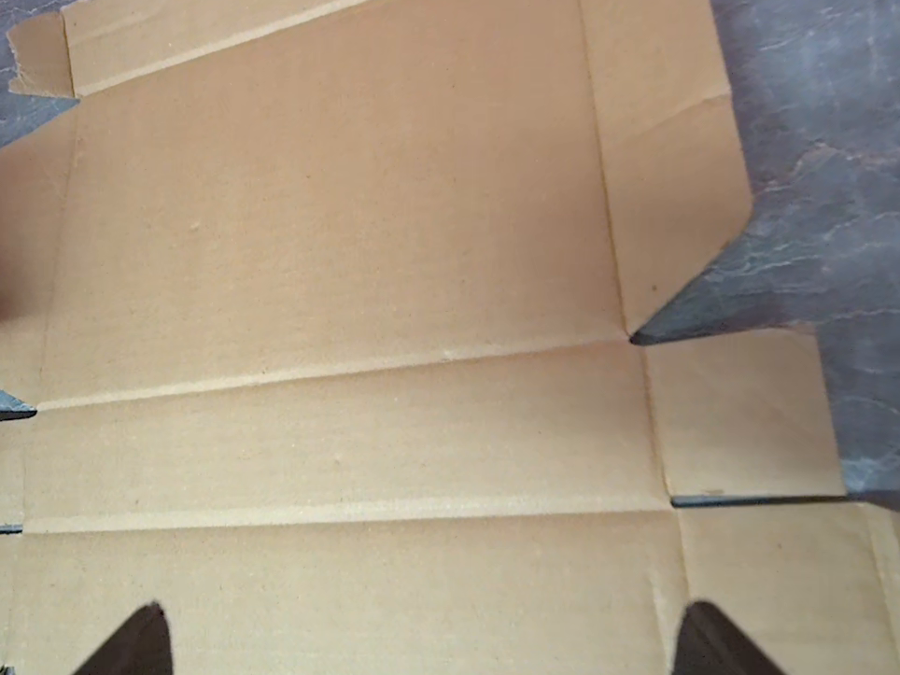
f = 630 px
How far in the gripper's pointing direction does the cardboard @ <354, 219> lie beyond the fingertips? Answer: 18.5 cm
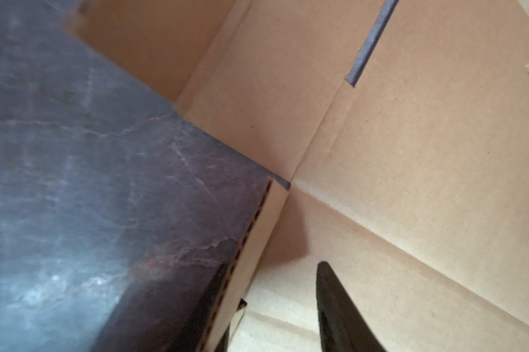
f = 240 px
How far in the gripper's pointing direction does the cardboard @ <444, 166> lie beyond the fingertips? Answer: 4.5 cm
